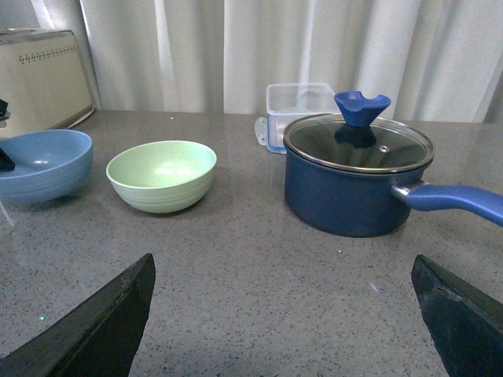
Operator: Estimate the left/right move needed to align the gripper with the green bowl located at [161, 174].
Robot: Left: 136 millimetres.
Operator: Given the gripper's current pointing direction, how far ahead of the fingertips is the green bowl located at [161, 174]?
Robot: Approximately 317 millimetres.
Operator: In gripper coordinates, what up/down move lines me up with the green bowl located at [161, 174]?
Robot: Down: 129 millimetres.
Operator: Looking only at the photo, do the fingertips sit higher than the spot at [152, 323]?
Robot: Yes.
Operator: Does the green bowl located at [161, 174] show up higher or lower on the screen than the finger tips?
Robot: Higher.
